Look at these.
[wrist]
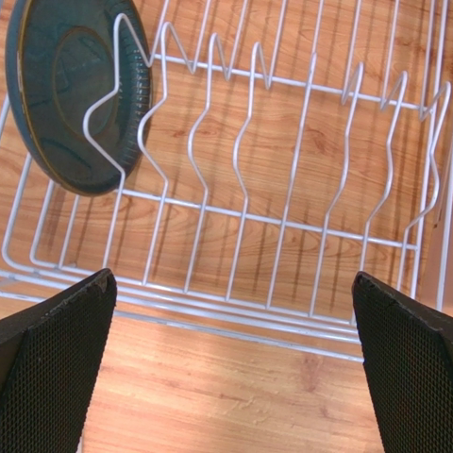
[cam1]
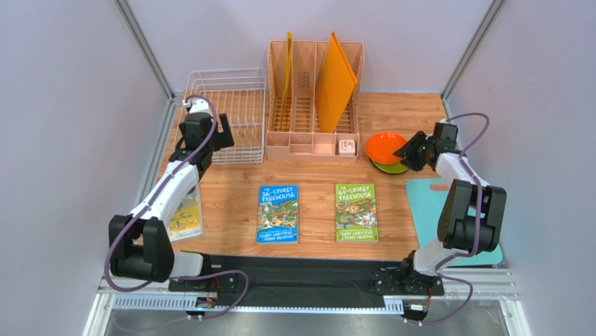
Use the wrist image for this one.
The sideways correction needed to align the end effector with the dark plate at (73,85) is 10.3 centimetres left.
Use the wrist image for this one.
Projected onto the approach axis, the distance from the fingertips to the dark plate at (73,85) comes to 15.1 centimetres.
